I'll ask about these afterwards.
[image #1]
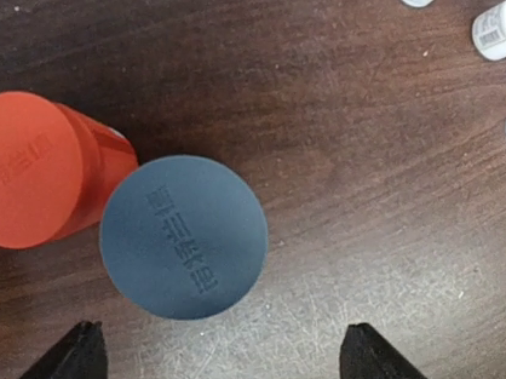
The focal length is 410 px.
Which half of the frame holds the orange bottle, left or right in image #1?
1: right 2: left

2

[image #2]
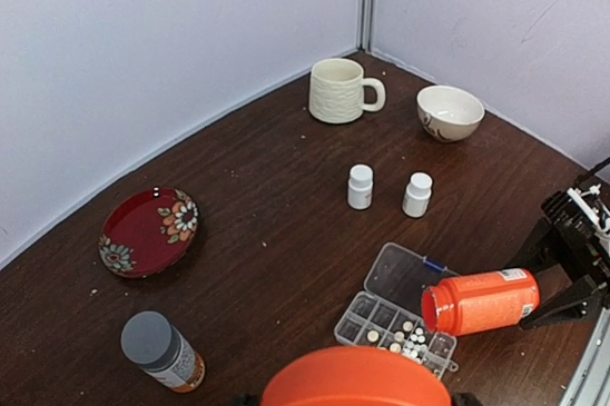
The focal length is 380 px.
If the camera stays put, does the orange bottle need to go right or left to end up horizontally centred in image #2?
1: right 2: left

2

